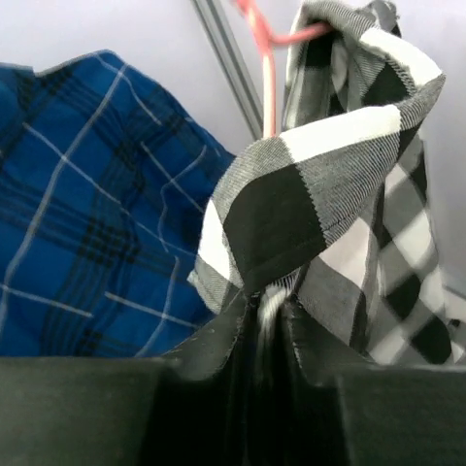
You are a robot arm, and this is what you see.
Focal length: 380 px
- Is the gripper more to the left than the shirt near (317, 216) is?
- Yes
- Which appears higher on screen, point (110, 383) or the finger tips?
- The finger tips
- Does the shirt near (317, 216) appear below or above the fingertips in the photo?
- Above
